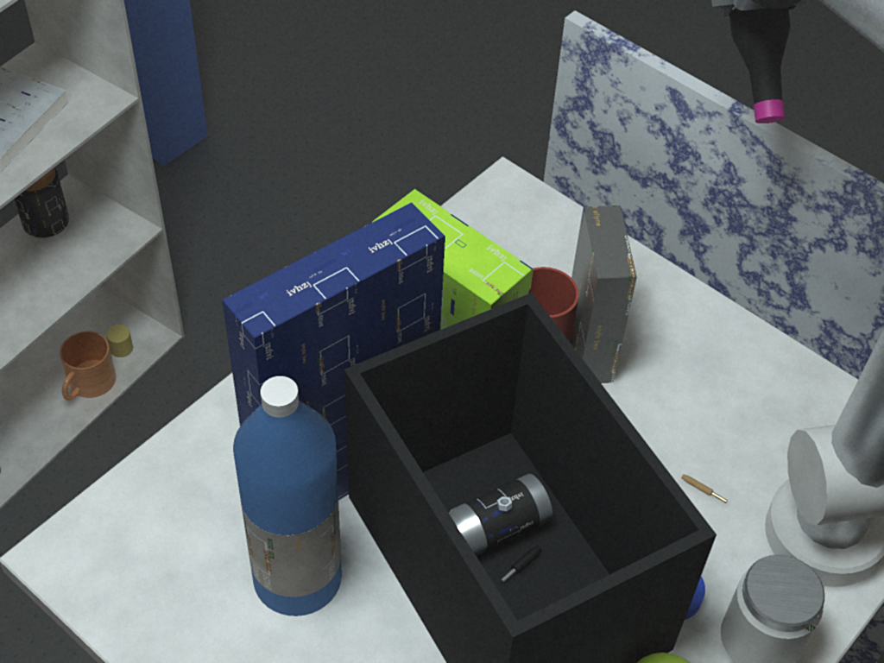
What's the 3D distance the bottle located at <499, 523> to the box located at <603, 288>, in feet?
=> They're about 0.9ft apart.
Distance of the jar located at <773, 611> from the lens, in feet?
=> Approximately 4.0ft.
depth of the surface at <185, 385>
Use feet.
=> 7.9ft, roughly.
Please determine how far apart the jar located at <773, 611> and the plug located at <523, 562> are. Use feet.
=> I get 0.8ft.
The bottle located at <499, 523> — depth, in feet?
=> The bottle located at <499, 523> sits about 4.4ft away.
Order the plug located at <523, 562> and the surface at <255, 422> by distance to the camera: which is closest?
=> The surface at <255, 422> is closer.
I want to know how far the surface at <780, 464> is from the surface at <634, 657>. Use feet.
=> approx 1.0ft
